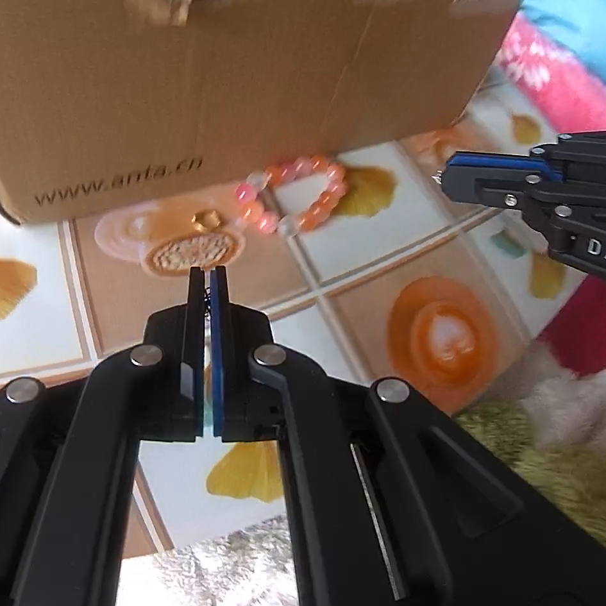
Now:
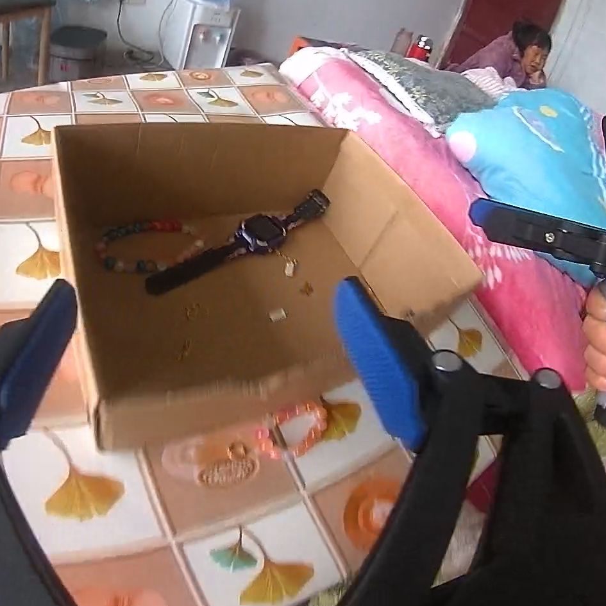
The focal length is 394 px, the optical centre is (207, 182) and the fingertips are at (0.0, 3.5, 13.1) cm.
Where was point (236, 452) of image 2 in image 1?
[206, 223]
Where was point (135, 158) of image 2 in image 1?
out of view
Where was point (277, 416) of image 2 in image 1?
[270, 173]
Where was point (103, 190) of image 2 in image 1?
out of view
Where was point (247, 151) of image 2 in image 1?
out of view
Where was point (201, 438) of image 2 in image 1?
[155, 203]
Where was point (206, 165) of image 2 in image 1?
out of view
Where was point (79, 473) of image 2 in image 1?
out of view
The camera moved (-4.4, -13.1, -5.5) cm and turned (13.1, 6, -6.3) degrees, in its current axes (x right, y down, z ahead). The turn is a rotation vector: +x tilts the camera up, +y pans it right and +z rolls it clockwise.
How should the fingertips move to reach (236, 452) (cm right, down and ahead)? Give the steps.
In image 1: (206, 223)
Lens distortion: too large to triangulate
Depth by eye: about 22.9 cm
Right of the camera: about 2.0 cm
Down from the camera: about 19.0 cm
Offset = (right, down, depth) - fingertips = (2.0, 19.0, 22.9) - (0.0, 3.5, 13.1) = (2.0, 15.5, 9.8) cm
If I closed now, would that point be between the fingertips? no
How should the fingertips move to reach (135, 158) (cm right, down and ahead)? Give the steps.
In image 1: out of view, so can't triangulate
Depth by eye: about 33.6 cm
Right of the camera = (x - centre x) * depth / focal length = (135 - 207) * 33.6 / 394 = -6.1 cm
Down from the camera = (y - centre y) * depth / focal length = (158 - 182) * 33.6 / 394 = -2.0 cm
Offset = (right, down, depth) - fingertips = (-6.1, -2.0, 33.6) - (0.0, 3.5, 13.1) = (-6.1, -5.5, 20.5) cm
If I closed now, would that point be between the fingertips? no
